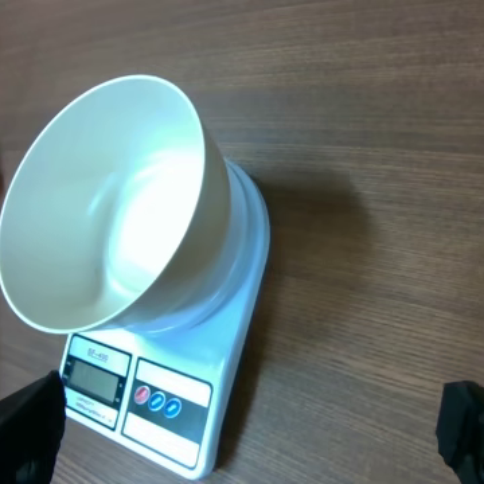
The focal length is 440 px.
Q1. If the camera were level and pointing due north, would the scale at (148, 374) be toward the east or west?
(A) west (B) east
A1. (A)

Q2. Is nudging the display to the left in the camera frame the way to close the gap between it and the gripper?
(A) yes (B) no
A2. (B)

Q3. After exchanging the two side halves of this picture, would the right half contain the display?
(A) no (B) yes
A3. (B)

